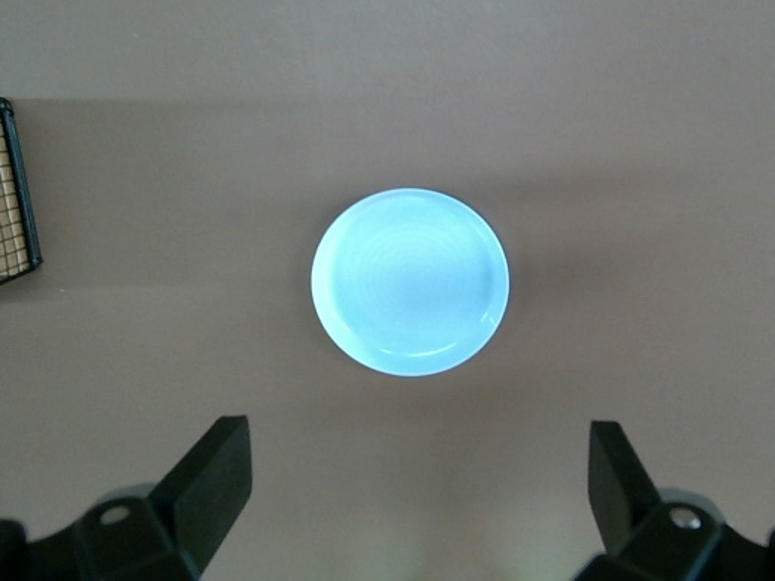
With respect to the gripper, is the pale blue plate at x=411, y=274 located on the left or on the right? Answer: left
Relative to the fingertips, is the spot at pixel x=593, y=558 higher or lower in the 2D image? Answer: lower
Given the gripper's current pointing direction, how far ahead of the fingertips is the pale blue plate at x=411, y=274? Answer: 38.6 cm
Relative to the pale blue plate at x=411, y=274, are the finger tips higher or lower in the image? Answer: lower
